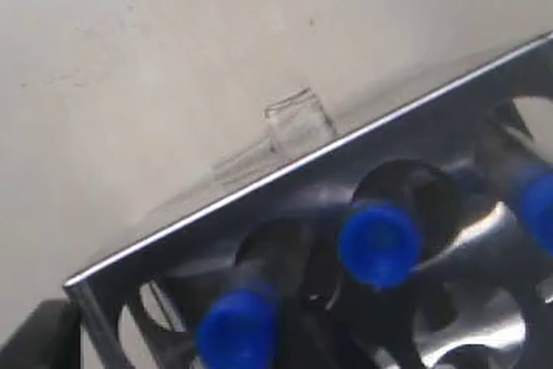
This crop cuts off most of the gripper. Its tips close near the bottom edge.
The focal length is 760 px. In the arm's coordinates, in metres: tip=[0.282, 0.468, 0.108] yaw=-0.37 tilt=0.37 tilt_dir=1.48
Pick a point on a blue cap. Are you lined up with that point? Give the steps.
Blue cap: at (380, 244)
Where the gripper would land: (195, 311)
Error right in the picture ≈ 0.030 m
Error up in the picture ≈ 0.018 m
Picture right, in the arm's axes = (cos(yaw), sin(yaw)) = (cos(-0.37), sin(-0.37)) = (0.932, -0.362)
Picture up, in the arm's axes = (-sin(yaw), cos(yaw)) = (0.362, 0.932)
Move = error right × picture right + error up × picture up = 0.030 × (0.932, -0.362) + 0.018 × (0.362, 0.932) = (0.034, 0.006) m
Target = tip + move = (0.282, 0.468) + (0.034, 0.006) = (0.316, 0.474) m
Length of the move = √(0.034² + 0.006²) = 0.035 m
Lined up (within 0.02 m)? 0.035 ≥ 0.02, so no
